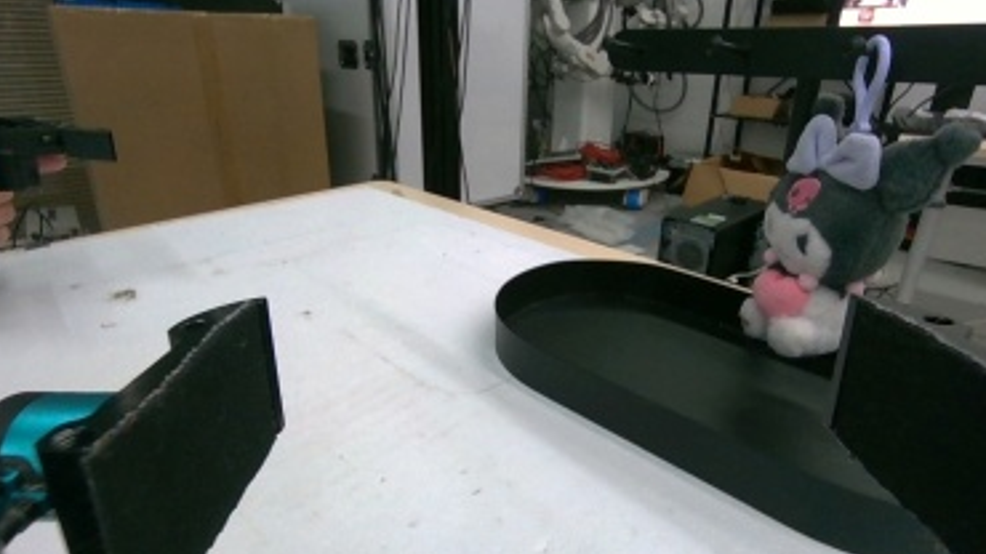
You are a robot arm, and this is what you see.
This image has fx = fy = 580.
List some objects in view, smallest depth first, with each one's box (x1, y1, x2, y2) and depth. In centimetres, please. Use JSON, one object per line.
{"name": "plush toy", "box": [741, 96, 981, 357], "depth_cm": 27.8}
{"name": "large cardboard box", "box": [51, 8, 328, 229], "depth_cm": 183.9}
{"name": "large cardboard box", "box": [682, 157, 781, 205], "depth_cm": 273.3}

